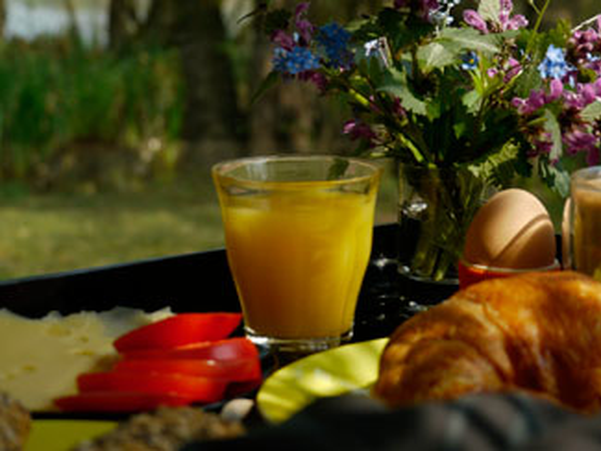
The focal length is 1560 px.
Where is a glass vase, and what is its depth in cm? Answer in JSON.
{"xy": [435, 220], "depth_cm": 81.3}
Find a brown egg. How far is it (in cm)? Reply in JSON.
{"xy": [511, 233], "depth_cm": 77.6}
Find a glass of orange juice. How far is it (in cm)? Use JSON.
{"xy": [298, 244], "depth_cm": 74.6}
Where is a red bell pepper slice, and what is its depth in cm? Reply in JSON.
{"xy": [154, 385], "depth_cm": 66.6}
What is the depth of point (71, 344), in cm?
72.3
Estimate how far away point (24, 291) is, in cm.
83.5
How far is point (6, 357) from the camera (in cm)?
71.0
